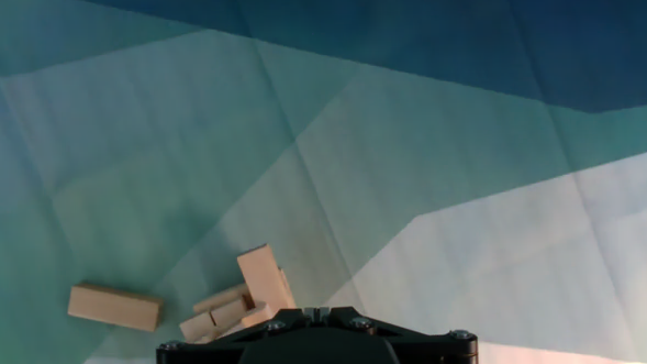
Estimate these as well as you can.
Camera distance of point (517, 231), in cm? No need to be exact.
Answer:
43 centimetres
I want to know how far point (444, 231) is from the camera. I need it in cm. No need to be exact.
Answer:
43 centimetres
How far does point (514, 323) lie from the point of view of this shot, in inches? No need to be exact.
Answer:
17 inches
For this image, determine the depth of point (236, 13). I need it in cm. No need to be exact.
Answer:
42 centimetres
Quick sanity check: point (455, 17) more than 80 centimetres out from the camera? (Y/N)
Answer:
N
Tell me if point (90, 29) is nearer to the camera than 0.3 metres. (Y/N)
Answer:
N
